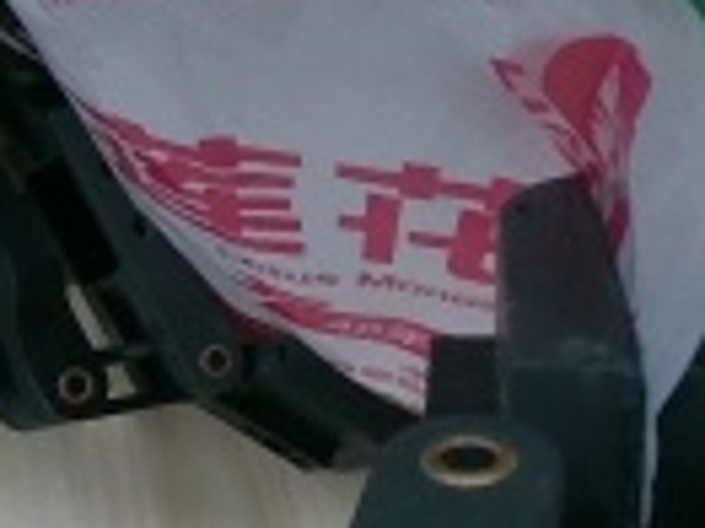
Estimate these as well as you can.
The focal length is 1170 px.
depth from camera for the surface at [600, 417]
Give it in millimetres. 79 mm.
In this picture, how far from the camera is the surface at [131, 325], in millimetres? 182 mm.
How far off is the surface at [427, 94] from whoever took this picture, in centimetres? 11.4 cm.
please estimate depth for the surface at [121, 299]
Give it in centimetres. 18.0 cm.
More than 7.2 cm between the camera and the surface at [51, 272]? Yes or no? Yes.
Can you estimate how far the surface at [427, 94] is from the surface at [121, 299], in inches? 3.2 in.
